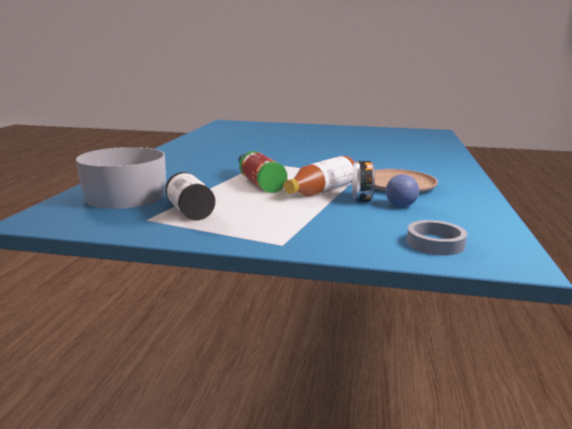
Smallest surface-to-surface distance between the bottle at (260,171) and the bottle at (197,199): 13.4 centimeters
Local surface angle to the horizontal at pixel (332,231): 0 degrees
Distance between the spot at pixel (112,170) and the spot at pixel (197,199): 18.4 centimeters
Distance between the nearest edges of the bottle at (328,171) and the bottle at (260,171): 2.2 centimeters
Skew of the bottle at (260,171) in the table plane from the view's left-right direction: 65 degrees
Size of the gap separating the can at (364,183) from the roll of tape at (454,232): 15.2 centimeters
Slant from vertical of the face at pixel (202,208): 0 degrees
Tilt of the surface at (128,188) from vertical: 3 degrees
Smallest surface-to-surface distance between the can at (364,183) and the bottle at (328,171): 2.9 centimeters
